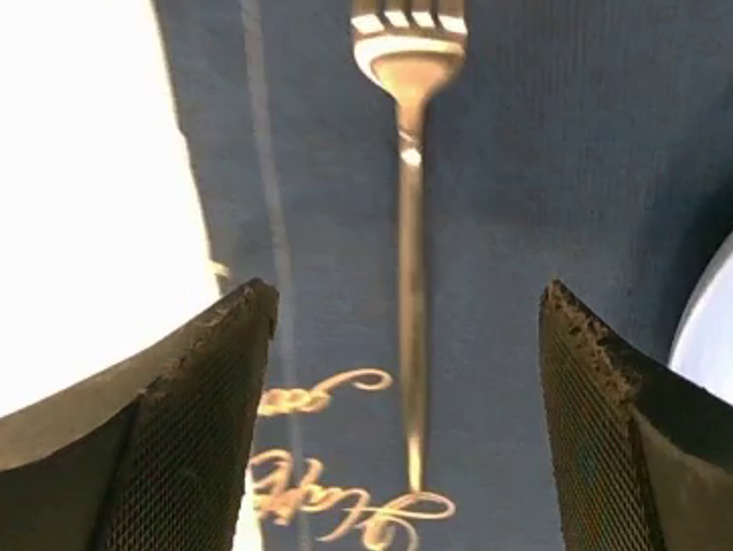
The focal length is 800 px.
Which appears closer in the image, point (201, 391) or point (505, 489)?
point (201, 391)

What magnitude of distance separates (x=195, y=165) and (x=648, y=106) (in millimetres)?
124

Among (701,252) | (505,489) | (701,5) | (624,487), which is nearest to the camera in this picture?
(624,487)

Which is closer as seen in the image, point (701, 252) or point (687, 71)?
point (687, 71)

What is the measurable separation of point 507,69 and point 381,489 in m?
0.176

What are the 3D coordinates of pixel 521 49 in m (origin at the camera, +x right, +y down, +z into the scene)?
(0.039, -0.057, 0.193)

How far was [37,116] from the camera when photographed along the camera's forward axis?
221 mm

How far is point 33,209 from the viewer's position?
0.241m

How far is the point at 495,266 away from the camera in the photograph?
0.776 feet

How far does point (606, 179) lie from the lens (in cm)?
21.4

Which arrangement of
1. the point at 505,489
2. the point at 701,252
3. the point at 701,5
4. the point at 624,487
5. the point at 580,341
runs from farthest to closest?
1. the point at 505,489
2. the point at 701,252
3. the point at 701,5
4. the point at 580,341
5. the point at 624,487

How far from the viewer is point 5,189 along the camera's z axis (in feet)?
0.778

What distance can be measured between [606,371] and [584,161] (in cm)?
12.4

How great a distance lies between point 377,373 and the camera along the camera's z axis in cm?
26.9

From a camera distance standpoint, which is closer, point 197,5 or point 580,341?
point 580,341

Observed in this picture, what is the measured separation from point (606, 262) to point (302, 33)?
11.0cm

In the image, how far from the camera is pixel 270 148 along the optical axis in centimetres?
21.9

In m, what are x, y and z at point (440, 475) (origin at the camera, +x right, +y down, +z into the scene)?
(0.028, 0.073, 0.300)

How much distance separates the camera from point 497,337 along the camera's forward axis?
0.834ft

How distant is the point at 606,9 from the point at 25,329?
0.681 feet

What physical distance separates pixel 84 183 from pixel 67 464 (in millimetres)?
174

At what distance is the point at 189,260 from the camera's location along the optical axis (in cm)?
24.8

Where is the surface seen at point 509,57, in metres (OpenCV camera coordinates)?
(0.036, -0.055, 0.195)
